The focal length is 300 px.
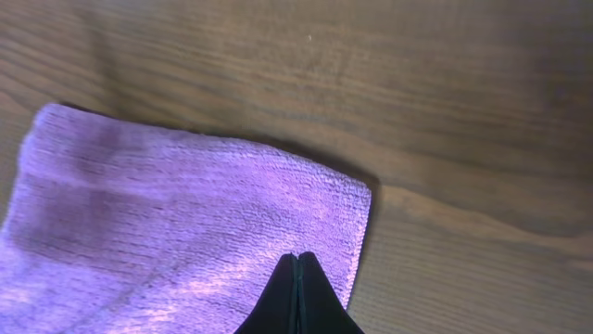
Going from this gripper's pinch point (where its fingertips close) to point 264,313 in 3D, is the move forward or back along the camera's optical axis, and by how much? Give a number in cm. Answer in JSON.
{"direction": "back", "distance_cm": 3.4}

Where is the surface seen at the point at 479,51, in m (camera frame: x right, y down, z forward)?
(0.129, -0.079, 0.207)

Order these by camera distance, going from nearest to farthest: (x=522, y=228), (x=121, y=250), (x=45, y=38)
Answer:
1. (x=522, y=228)
2. (x=121, y=250)
3. (x=45, y=38)

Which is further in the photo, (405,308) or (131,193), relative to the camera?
(131,193)

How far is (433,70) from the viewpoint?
0.211m

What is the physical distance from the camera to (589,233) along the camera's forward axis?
0.605 ft

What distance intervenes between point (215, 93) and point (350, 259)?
161 mm

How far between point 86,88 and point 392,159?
0.860 ft

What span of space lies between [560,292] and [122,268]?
0.303 m

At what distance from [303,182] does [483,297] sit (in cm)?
13.7

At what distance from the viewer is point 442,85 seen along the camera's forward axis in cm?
20.9

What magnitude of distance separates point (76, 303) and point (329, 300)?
26.4 cm

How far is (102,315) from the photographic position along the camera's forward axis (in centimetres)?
23.3

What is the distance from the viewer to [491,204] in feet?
0.641

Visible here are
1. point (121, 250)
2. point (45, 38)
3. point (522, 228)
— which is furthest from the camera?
point (45, 38)

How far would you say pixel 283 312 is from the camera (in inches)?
2.45

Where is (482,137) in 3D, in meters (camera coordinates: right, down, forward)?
(0.127, -0.019, 0.201)

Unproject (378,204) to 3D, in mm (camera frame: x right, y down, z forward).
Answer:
(59, 27, 208)

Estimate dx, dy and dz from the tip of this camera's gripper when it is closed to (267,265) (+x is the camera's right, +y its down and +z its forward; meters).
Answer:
(-0.019, 0.037, 0.120)

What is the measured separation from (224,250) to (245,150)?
74 mm

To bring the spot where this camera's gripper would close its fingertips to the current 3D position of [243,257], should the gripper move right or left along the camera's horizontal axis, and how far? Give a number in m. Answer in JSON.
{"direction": "left", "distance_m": 0.036}

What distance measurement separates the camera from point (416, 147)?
0.207 metres

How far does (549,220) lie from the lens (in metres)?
0.189

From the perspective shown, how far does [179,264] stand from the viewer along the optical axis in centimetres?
22.6

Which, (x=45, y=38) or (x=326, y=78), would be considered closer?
(x=326, y=78)

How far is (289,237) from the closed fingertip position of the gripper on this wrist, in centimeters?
11.9

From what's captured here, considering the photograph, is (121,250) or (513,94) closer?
(513,94)
